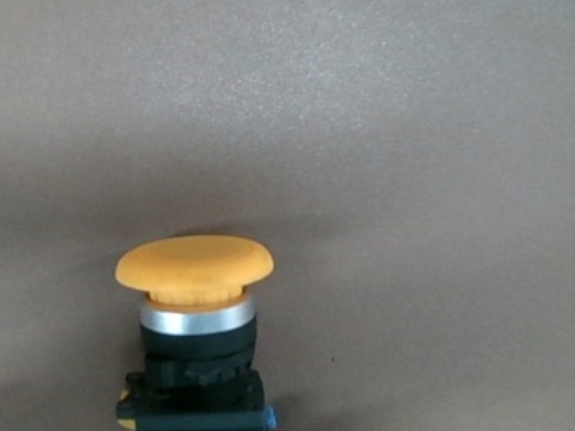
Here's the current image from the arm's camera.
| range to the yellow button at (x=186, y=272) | 16.6 cm. |
